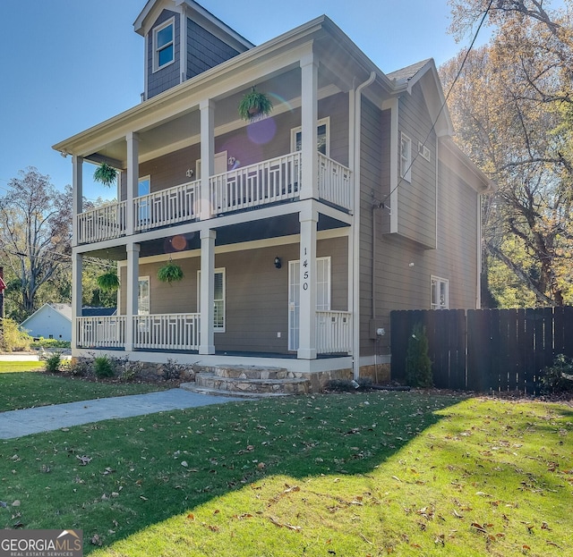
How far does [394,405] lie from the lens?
7.17m

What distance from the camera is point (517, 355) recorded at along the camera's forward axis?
9.25 meters

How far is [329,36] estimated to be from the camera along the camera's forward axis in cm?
834

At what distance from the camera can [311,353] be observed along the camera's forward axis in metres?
8.55

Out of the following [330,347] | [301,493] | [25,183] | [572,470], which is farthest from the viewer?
[25,183]

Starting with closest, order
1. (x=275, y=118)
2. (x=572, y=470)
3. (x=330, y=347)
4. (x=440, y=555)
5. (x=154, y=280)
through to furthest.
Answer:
1. (x=440, y=555)
2. (x=572, y=470)
3. (x=330, y=347)
4. (x=275, y=118)
5. (x=154, y=280)

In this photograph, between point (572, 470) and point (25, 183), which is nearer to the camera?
point (572, 470)

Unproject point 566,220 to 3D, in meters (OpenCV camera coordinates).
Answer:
(12.31, -2.56, 20.45)

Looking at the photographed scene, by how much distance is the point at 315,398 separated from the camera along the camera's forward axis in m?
7.79

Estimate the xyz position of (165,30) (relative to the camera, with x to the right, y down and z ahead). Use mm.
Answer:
(-3515, -7185, 13469)

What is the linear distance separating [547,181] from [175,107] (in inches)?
806

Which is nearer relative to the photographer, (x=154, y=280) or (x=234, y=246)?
(x=234, y=246)

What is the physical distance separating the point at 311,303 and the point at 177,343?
13.5 ft

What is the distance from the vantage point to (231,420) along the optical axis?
5922 mm

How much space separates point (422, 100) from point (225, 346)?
28.2 ft

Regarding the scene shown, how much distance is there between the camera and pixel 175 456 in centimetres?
444

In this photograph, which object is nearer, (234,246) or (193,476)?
(193,476)

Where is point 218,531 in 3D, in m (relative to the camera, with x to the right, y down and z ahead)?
(-0.44, 1.64, 3.00)

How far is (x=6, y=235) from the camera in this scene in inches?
1460

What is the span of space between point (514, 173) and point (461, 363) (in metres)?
16.2

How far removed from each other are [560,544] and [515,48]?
17892mm

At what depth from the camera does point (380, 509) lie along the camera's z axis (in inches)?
133

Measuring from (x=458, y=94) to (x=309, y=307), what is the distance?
808 inches
